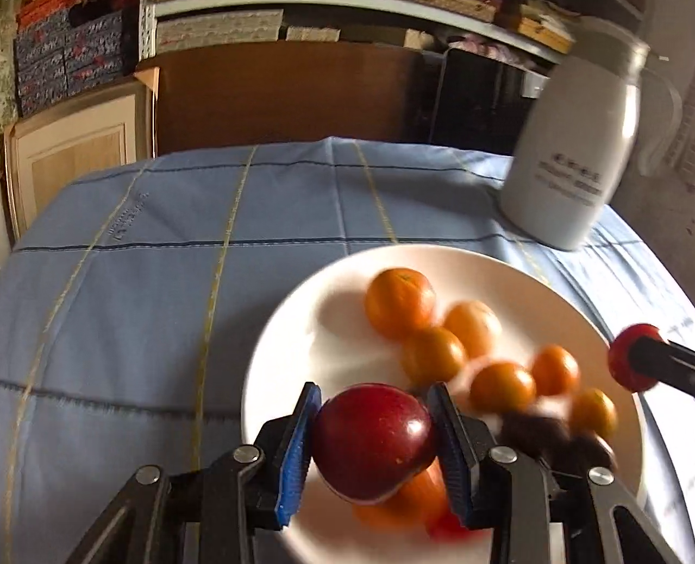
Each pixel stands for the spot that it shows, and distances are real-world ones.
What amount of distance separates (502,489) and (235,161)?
45.4 centimetres

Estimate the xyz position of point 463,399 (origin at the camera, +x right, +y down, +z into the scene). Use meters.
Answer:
(0.070, 0.071, 0.186)

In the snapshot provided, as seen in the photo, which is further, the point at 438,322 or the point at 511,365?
the point at 438,322

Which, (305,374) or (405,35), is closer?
(305,374)

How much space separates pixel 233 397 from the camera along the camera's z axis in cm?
18.6

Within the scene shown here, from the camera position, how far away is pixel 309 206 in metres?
0.349

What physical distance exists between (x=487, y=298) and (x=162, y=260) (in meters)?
0.279

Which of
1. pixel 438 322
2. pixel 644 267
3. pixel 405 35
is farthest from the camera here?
pixel 405 35

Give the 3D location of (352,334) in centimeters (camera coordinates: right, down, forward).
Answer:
(0.3, 3.4, 21.7)

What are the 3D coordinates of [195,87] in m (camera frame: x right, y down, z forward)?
(-0.464, -0.594, 0.811)

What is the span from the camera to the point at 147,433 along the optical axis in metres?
0.158

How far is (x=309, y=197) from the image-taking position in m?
0.362

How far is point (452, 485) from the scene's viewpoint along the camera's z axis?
0.248 feet

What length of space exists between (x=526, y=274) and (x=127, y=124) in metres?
1.068

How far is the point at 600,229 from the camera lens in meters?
0.413

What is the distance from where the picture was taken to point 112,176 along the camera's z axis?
382 millimetres

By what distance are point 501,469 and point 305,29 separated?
1144mm

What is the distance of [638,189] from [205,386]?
1721mm

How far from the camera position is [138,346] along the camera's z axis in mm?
201

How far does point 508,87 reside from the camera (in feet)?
2.880

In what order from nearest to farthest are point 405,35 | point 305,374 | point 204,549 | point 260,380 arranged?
1. point 204,549
2. point 260,380
3. point 305,374
4. point 405,35

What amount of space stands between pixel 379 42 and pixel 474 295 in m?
1.026
